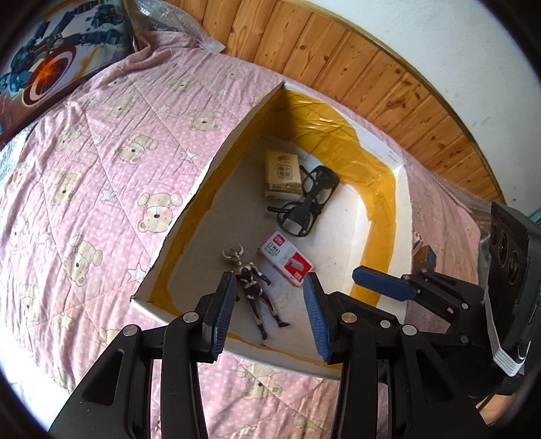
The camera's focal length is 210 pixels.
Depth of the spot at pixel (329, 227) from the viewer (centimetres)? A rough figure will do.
That's 32 cm.
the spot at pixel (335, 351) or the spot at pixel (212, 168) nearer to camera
Going with the spot at pixel (335, 351).
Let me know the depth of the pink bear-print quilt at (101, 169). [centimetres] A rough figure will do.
Close to 23 cm.
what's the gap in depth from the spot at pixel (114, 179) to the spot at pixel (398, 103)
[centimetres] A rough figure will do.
It's 19 cm deeper.
